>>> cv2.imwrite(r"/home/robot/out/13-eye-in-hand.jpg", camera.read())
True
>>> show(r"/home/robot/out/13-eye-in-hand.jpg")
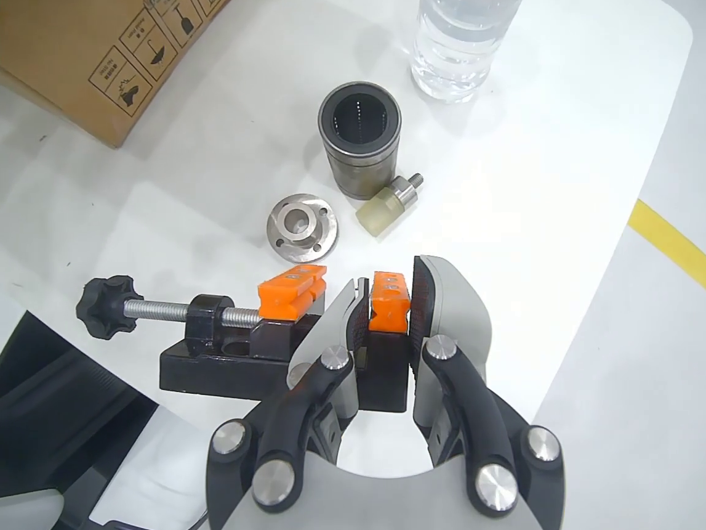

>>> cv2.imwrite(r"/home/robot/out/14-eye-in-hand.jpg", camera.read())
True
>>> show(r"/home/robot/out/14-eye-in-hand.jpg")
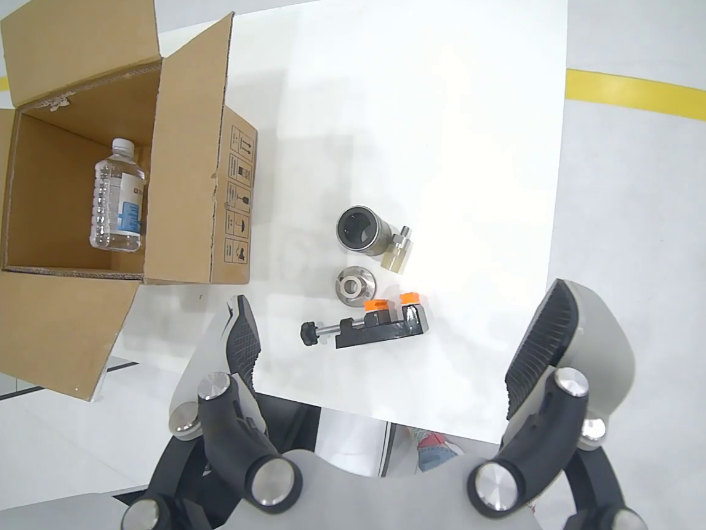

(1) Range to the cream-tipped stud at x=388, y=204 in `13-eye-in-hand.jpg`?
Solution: 23.1 centimetres.
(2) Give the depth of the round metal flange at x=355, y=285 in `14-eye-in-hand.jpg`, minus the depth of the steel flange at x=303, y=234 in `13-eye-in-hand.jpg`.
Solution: 17.8 centimetres.
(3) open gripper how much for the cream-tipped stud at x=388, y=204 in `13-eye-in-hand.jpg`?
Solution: 2.5 centimetres.
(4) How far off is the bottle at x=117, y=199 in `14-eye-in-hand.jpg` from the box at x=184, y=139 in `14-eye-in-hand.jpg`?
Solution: 31.5 centimetres.
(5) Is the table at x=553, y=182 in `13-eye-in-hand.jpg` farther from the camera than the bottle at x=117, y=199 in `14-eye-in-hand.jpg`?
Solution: No.
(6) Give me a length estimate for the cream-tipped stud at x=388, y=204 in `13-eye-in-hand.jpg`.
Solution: 6.3 centimetres.
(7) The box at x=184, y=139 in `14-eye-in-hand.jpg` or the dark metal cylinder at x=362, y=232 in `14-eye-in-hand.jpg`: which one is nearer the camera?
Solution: The box.
